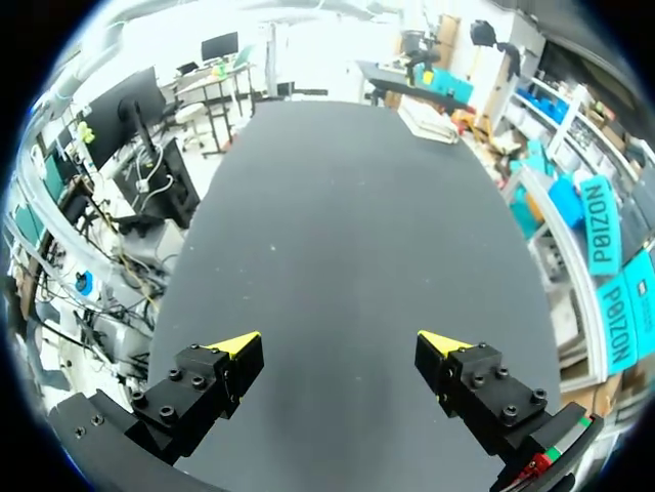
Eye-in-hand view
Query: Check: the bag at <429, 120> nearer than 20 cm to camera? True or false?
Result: False.
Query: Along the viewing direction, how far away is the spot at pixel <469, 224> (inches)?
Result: ~14.4 in.
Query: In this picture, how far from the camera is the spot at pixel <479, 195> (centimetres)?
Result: ~42.7 cm.
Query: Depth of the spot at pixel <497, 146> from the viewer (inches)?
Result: ~73.3 in.
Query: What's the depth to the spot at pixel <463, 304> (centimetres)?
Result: ~27.6 cm.
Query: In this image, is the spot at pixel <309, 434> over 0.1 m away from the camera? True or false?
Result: True.
